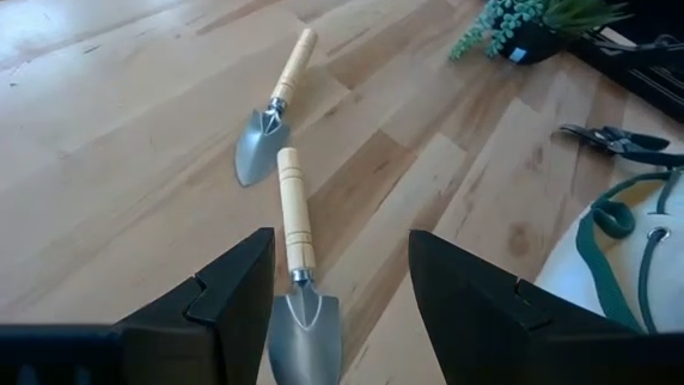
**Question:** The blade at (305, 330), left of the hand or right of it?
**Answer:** Left!

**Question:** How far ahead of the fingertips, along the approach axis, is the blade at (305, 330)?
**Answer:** Approx. 3.4 inches.

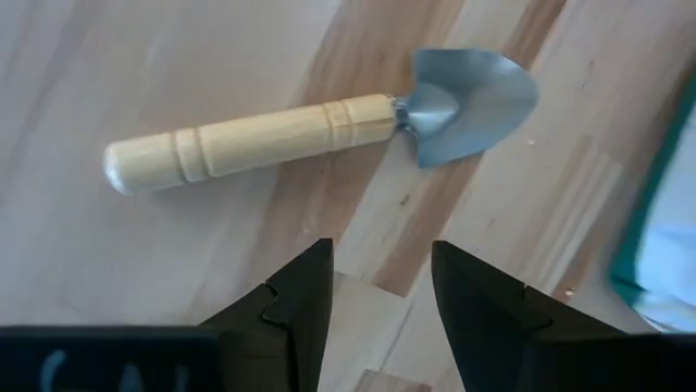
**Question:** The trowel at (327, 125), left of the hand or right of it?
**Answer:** Left!

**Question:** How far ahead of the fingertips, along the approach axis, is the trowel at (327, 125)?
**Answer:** Approx. 1.0 inches.

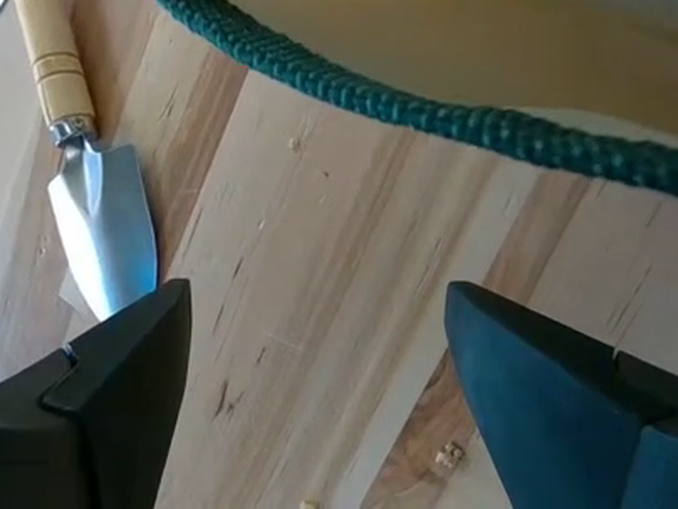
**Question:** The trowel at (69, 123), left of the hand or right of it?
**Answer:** Left!

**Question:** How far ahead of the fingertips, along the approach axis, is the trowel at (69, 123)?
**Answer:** Approx. 3.7 inches.

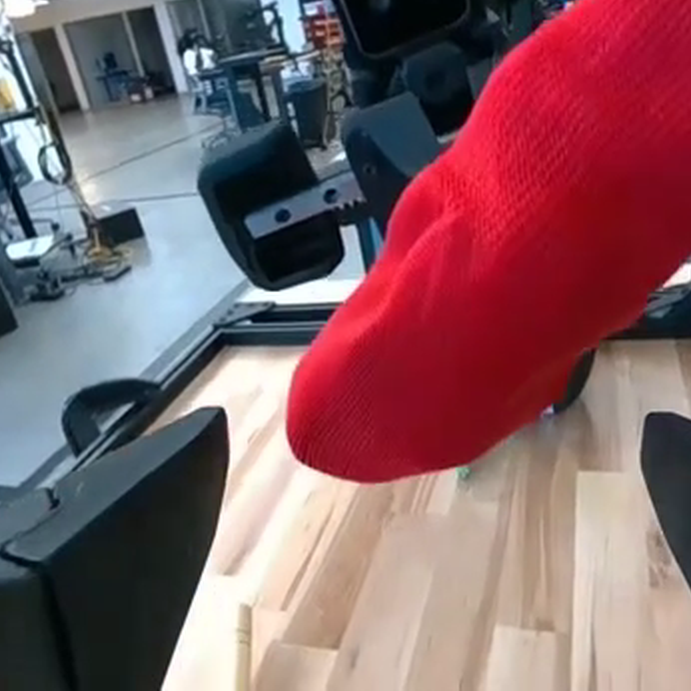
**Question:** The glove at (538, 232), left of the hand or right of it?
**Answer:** Right!

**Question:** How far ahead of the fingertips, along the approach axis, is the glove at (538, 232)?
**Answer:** Approx. 0.9 inches.

